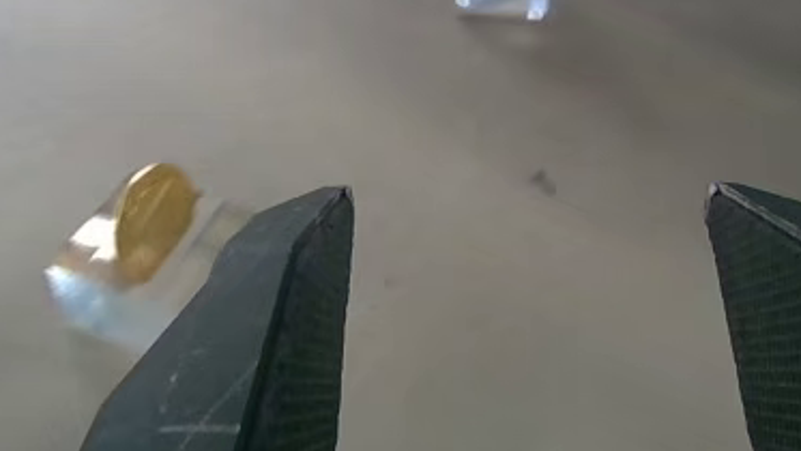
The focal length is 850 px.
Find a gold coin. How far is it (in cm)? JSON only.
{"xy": [155, 211], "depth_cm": 17.3}
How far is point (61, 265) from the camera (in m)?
0.173
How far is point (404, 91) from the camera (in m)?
0.240
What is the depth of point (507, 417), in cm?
16.4
